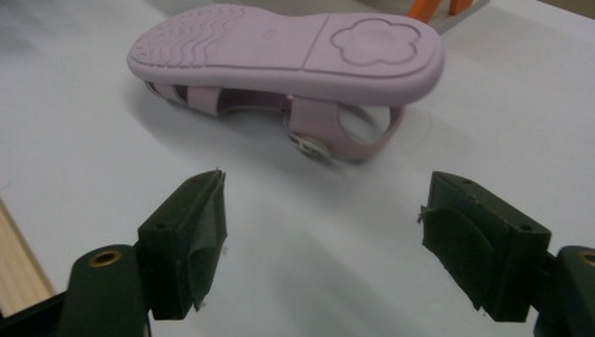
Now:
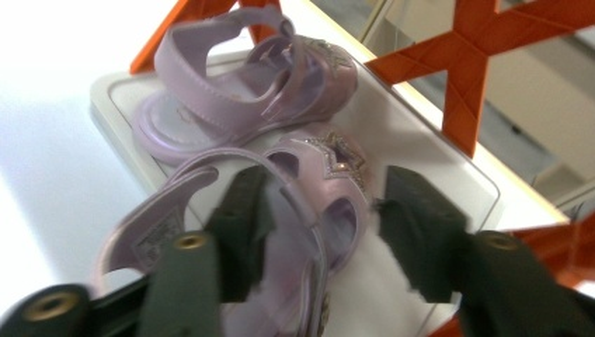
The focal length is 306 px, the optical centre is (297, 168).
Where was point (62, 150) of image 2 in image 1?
out of view
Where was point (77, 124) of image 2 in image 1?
out of view
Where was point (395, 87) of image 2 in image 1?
out of view
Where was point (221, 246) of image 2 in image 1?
on the gripper
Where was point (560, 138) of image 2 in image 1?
out of view
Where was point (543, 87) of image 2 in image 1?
out of view
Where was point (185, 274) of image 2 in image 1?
on the gripper
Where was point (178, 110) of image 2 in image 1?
out of view
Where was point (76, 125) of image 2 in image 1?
out of view
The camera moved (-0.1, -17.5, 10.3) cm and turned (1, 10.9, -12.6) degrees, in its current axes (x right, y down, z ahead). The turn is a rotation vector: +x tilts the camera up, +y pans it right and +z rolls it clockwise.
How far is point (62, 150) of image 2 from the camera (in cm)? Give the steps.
Same point in image 1: out of view, so can't triangulate
Depth by eye: about 16.2 cm
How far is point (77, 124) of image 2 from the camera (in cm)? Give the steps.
Same point in image 1: out of view, so can't triangulate
Depth by eye: about 17.5 cm
